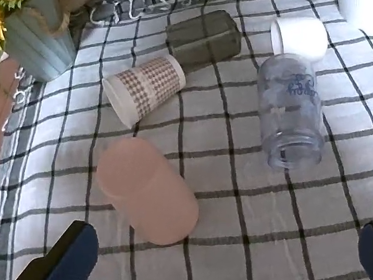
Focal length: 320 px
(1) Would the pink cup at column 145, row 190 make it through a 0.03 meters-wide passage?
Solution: No.
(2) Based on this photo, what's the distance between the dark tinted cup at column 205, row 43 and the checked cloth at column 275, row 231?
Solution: About 25.8 centimeters.
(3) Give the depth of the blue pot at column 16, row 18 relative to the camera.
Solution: About 36.7 centimeters.
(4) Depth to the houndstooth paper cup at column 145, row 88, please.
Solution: About 37.5 centimeters.
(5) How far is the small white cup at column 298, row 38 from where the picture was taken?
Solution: About 38.2 centimeters.
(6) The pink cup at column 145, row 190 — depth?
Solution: About 23.9 centimeters.
